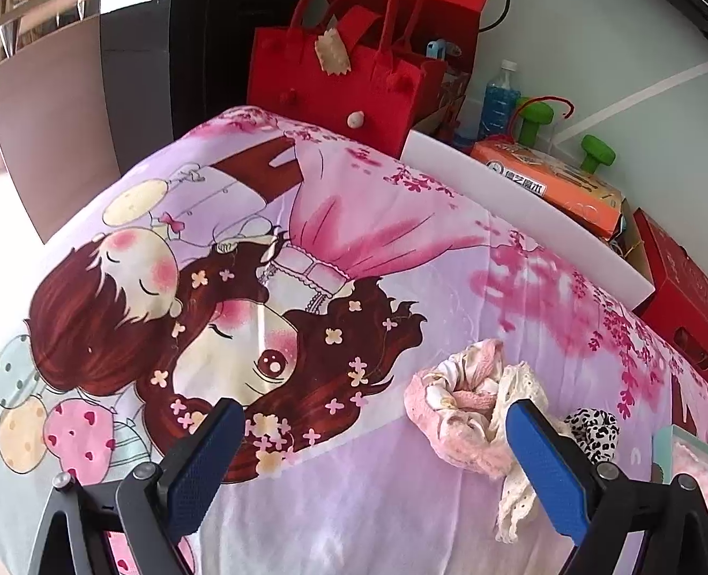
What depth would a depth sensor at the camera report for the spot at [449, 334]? ~9.8 inches
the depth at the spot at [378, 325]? ~9.5 inches
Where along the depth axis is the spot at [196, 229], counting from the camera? ~9.8 inches
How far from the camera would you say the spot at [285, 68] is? ~16.6 inches
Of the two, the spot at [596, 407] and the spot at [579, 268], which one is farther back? the spot at [579, 268]
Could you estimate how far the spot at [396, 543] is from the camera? ~5.9 inches
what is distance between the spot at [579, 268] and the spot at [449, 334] ~10.4 inches
